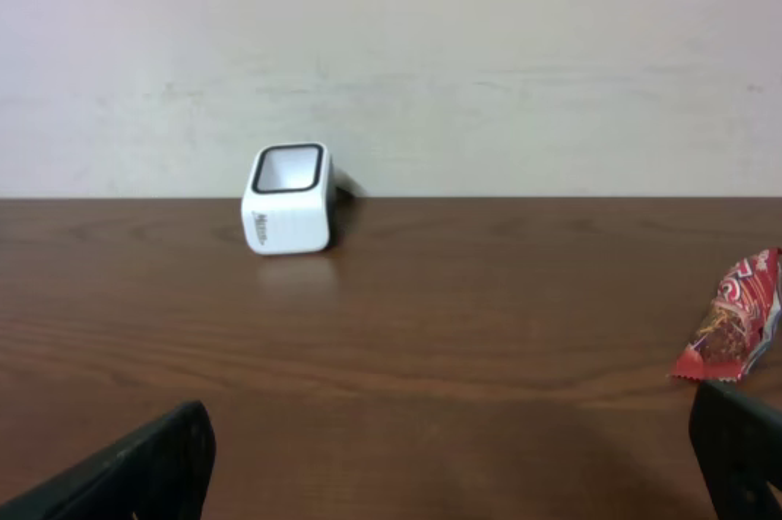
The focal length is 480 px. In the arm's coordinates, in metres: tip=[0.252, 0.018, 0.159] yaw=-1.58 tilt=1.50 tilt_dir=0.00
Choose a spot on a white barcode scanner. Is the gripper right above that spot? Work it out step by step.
White barcode scanner: at (288, 199)
Going straight down, the gripper lands: below the image
Offset right in the image ≈ -0.162 m
Offset up in the image ≈ 0.387 m
Image right, in the arm's axes = (cos(yaw), sin(yaw)) = (cos(-1.58), sin(-1.58)) = (-0.009, -1.000)
Image up, in the arm's axes = (-sin(yaw), cos(yaw)) = (1.000, -0.009)
Move = offset right × image right + offset up × image up = -0.162 × (-0.009, -1.000) + 0.387 × (1.000, -0.009) = (0.388, 0.159) m
New position = tip + move = (0.252, 0.018) + (0.388, 0.159) = (0.640, 0.177) m
Length of the move = √(0.388² + 0.159²) = 0.419 m
Lined up (within 0.02 m)? 0.419 ≥ 0.02, so no
